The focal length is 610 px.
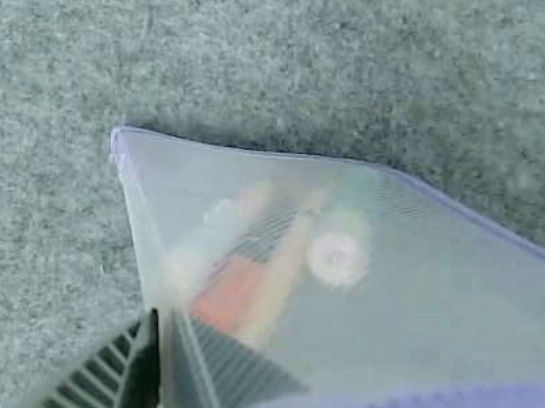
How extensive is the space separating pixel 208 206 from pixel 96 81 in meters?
0.10

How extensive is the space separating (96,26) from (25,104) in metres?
0.05

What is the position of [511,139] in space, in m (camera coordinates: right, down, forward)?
(0.114, -0.030, 0.308)

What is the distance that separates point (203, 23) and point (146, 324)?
183 mm

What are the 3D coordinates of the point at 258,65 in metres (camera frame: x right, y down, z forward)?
(-0.006, -0.064, 0.287)

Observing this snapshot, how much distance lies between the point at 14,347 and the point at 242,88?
156 mm

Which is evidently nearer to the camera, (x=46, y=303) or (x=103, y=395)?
(x=103, y=395)

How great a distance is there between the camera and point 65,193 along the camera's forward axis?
266mm

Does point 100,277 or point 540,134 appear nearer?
point 100,277

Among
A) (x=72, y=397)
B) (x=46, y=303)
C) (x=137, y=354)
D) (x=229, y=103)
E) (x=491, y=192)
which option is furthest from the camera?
(x=491, y=192)

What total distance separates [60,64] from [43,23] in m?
0.02

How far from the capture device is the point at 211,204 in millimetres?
209

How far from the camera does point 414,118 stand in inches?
11.79

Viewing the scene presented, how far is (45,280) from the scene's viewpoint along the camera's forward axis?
261 mm

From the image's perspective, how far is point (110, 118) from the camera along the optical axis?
0.27 metres

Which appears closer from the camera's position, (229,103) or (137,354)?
(137,354)

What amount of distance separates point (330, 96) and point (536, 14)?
0.11 metres

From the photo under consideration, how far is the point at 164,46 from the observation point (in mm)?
279

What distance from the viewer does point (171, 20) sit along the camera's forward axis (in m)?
0.28

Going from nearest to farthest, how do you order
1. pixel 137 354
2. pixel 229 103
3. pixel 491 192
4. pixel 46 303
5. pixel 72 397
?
1. pixel 72 397
2. pixel 137 354
3. pixel 46 303
4. pixel 229 103
5. pixel 491 192

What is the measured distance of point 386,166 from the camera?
29.5cm

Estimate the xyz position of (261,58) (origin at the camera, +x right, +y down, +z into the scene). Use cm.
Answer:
(-0.5, -6.7, 28.7)

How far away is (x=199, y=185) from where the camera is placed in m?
0.22
